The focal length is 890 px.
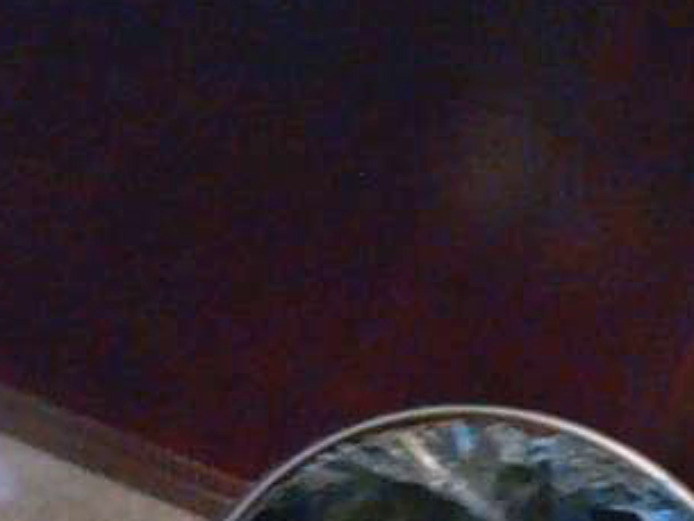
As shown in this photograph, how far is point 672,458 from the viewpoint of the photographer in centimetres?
44.2

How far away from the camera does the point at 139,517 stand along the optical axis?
63.5 cm

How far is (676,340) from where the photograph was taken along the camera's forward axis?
0.409 meters

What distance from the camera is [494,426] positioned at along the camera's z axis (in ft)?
1.187

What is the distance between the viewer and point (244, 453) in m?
0.584

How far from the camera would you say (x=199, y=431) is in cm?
60.0

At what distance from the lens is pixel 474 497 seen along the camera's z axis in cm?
36.8
